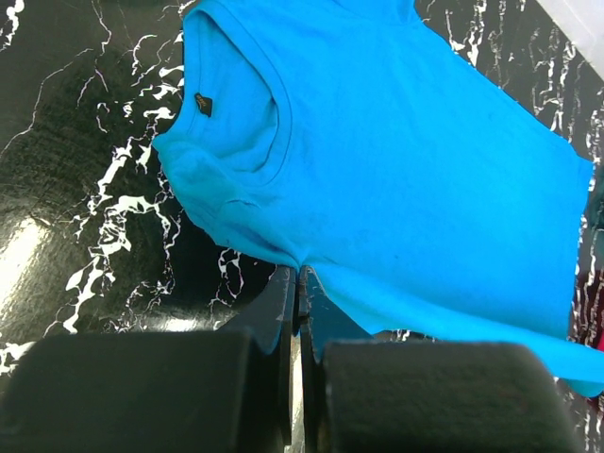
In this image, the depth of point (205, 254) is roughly 0.305 m.
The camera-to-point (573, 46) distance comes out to 0.612 m.
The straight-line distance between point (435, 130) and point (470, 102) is 0.081 m.
